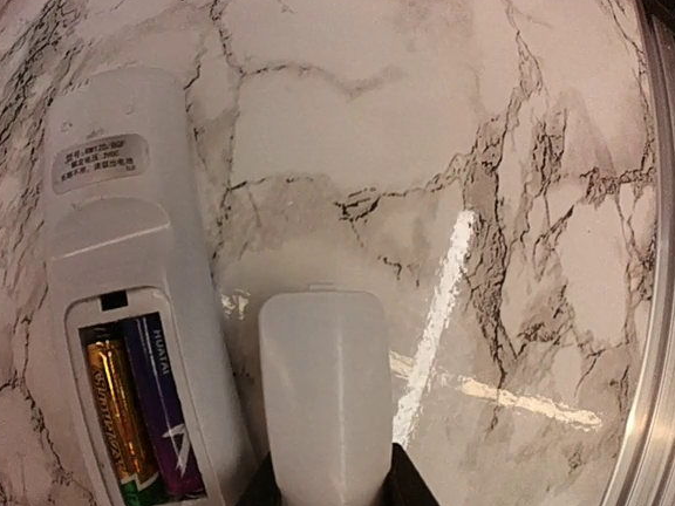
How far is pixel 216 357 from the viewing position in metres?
0.09

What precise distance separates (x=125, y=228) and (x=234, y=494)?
0.220 ft

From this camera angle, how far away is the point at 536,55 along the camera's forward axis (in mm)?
142

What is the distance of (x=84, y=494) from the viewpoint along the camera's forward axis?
3.40 inches

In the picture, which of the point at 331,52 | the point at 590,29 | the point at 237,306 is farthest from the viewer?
the point at 590,29

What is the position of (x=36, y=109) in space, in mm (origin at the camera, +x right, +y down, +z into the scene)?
(-106, -51, 106)

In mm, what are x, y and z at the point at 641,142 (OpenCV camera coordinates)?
(144, -52, 144)

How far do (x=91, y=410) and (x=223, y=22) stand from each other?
129mm

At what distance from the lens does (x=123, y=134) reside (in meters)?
0.09

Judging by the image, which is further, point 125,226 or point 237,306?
point 237,306

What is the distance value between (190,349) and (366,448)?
0.145 ft

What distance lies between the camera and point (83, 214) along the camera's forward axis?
0.08 meters

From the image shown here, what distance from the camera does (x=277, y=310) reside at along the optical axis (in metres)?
0.08

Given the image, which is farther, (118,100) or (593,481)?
(593,481)

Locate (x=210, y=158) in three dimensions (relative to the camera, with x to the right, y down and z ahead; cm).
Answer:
(-3.8, -2.8, 11.2)

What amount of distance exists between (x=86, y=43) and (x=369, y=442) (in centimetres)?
15.8

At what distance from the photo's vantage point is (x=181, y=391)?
80mm

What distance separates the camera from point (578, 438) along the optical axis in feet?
0.37

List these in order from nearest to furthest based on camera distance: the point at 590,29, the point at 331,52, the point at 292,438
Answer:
the point at 292,438 → the point at 331,52 → the point at 590,29

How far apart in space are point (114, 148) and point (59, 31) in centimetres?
8.6

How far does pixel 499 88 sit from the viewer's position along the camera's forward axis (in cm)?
13.4

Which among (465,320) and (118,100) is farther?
(465,320)

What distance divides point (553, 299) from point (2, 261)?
0.597ft
